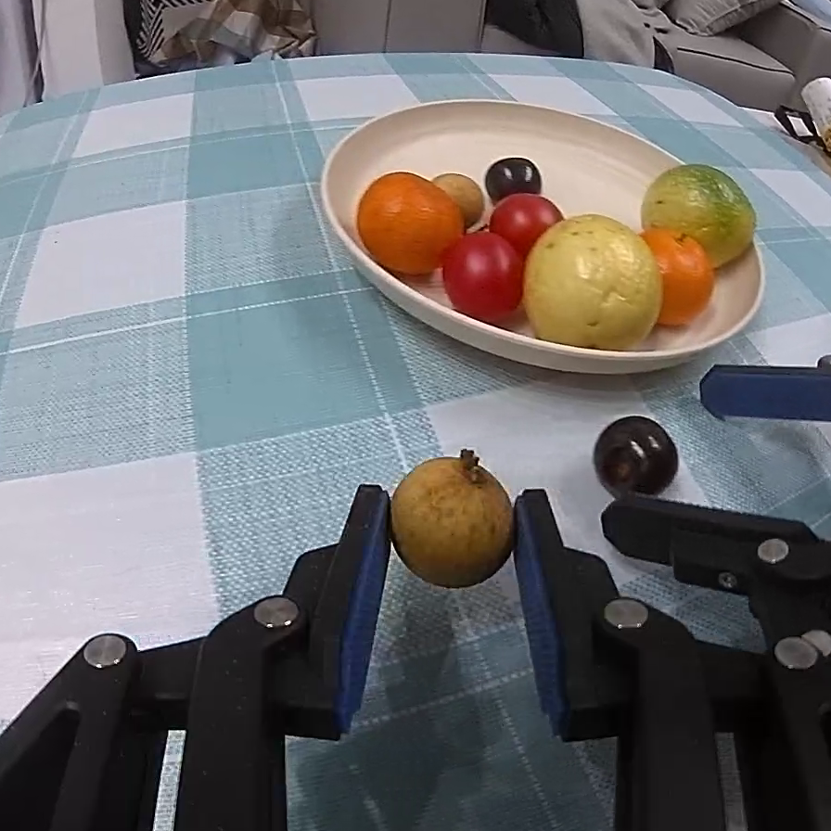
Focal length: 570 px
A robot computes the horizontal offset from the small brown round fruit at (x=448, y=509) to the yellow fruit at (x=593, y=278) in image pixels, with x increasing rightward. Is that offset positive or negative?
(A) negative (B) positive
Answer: B
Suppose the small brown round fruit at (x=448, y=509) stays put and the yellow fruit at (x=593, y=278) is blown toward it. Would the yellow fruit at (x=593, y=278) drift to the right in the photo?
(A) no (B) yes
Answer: A
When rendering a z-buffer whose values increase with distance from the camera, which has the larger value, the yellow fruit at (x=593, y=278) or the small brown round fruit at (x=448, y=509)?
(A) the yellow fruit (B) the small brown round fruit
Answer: A
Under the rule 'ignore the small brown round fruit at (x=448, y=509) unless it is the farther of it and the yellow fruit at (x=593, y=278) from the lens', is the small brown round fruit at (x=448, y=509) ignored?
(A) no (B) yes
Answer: B
